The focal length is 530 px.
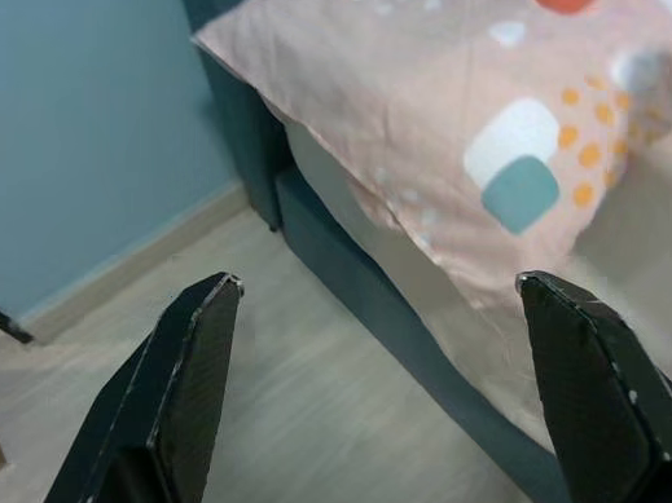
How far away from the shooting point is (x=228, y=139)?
82.5 centimetres

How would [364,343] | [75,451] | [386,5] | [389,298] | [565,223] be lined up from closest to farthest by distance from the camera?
[75,451]
[565,223]
[386,5]
[389,298]
[364,343]

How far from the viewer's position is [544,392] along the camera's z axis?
100mm

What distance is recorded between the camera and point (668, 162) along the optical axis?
426 millimetres

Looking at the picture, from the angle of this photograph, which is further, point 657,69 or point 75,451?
point 657,69

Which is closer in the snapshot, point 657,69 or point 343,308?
point 657,69

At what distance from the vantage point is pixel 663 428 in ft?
0.224

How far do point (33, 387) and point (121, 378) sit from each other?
88.3cm

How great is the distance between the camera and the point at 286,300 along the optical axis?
883 millimetres

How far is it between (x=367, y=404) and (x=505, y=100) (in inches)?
22.00

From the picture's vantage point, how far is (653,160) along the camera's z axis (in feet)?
1.404

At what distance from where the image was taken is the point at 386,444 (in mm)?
781

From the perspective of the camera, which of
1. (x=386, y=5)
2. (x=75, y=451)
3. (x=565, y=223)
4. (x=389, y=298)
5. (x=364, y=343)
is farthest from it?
(x=364, y=343)

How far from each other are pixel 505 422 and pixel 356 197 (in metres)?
0.341

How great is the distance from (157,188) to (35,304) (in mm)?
254

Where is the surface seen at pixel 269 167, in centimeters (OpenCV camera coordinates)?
(-9.4, -12.1, 76.7)

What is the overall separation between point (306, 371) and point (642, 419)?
77.8 centimetres

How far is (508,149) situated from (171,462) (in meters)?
0.327

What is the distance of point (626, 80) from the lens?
0.371m

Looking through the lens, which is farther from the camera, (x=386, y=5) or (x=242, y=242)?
(x=242, y=242)

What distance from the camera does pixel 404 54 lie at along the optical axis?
0.392 metres

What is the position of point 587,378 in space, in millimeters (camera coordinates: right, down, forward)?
(39, 20, 82)

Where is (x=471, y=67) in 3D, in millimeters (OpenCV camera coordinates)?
(96, -129, 371)
